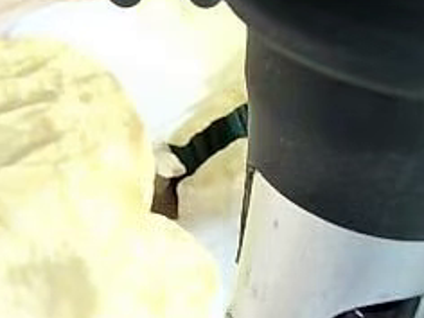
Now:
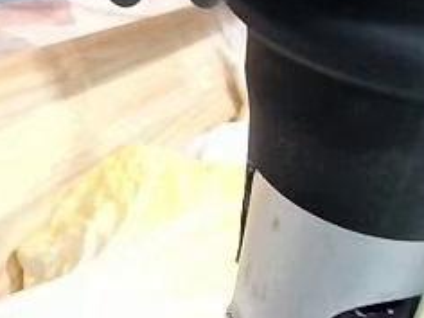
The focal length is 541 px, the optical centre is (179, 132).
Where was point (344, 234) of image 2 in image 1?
on the gripper
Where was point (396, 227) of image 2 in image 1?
on the gripper
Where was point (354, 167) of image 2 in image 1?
on the gripper
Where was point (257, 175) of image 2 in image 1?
on the gripper
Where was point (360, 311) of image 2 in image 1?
on the gripper
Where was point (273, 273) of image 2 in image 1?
on the gripper
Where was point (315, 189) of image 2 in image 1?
on the gripper
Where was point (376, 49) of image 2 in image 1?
on the gripper
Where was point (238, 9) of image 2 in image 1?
on the gripper
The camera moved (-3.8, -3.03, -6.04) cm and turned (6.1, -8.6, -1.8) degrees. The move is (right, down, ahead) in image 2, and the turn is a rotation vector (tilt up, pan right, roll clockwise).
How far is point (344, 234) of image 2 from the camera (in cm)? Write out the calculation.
Match in image 1: it moves with the camera, so can't triangulate
Estimated depth ≈ 6.7 cm
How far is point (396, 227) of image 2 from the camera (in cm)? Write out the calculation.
Match in image 1: it moves with the camera, so can't triangulate
Estimated depth ≈ 6.5 cm
